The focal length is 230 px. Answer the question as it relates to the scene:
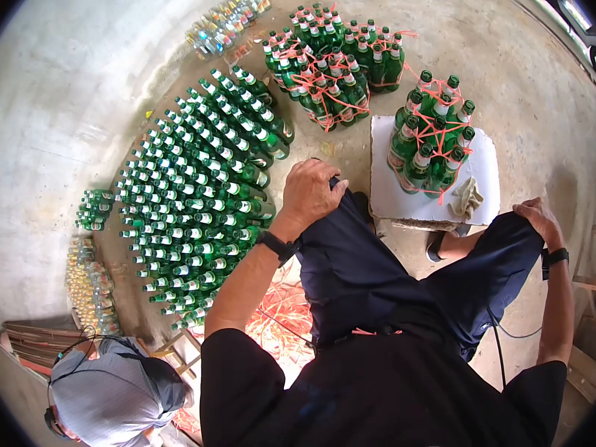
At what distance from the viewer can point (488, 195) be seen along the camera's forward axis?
52.2cm

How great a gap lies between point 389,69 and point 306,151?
1.626 ft

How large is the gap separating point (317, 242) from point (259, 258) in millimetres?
118

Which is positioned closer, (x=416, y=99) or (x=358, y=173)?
(x=416, y=99)

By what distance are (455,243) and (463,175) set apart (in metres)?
0.21

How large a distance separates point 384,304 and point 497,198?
54.3 centimetres

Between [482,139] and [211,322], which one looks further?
[482,139]

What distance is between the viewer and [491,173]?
1.708 ft

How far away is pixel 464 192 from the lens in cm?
54.2

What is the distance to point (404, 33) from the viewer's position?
0.52 meters

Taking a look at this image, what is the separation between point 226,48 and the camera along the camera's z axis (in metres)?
1.08

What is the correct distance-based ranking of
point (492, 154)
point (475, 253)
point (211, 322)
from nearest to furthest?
point (211, 322) < point (475, 253) < point (492, 154)

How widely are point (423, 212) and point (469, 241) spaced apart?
6.72 inches

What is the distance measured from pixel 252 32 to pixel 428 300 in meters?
1.67

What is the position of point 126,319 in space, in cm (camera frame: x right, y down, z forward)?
(-127.8, 73.4, 124.2)

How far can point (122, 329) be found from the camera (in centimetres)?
124.6

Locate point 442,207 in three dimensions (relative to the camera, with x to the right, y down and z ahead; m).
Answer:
(0.428, -0.044, 0.581)

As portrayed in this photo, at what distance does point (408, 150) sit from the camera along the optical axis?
0.47 metres

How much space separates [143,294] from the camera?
1151 millimetres

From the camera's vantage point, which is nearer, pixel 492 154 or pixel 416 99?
pixel 416 99

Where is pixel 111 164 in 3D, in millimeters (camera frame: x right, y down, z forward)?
(-1332, -408, 1190)

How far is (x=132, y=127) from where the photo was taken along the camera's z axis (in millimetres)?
1157

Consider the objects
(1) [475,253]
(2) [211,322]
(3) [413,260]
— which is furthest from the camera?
(3) [413,260]
